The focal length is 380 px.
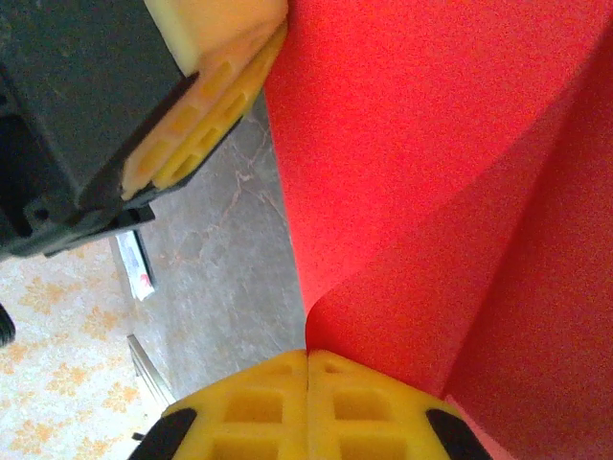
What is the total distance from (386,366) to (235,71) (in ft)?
0.252

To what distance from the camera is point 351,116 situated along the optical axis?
0.269 ft

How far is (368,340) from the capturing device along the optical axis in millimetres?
77

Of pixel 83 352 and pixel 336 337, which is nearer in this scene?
pixel 336 337

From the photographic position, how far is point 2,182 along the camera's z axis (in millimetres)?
83

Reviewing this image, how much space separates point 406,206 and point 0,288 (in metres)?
0.598

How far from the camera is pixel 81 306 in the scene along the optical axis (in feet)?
1.810

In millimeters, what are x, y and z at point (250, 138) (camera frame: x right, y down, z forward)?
(-21, -32, 134)

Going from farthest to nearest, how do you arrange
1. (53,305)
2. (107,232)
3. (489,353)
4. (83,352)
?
(83,352) > (53,305) > (107,232) > (489,353)

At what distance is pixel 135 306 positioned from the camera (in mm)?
463

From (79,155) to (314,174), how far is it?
2.06 inches

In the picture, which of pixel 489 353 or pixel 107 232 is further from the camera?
pixel 107 232

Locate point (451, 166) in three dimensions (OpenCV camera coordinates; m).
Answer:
(0.025, -0.011, 0.065)

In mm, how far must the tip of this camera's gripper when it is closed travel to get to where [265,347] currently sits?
80

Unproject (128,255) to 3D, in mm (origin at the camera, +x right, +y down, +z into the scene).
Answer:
(-181, 28, 372)

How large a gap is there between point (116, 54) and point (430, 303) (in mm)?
77

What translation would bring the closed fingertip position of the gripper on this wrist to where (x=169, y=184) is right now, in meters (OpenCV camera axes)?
(-0.045, -0.048, 0.024)

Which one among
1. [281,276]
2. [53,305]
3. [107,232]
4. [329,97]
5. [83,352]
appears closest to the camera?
[329,97]

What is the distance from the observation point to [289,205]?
116mm

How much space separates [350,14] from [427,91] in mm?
27

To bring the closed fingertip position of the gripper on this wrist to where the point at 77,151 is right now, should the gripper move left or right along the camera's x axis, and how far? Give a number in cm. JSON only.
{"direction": "left", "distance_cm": 4.7}

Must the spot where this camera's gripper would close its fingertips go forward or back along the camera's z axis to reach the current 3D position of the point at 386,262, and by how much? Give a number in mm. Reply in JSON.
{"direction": "back", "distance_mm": 19}

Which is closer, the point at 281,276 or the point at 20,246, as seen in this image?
the point at 20,246

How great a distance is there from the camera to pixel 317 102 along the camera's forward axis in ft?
0.302

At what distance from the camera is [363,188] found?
8.2 cm

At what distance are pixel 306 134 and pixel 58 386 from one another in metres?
0.638

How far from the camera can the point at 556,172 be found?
0.055 m
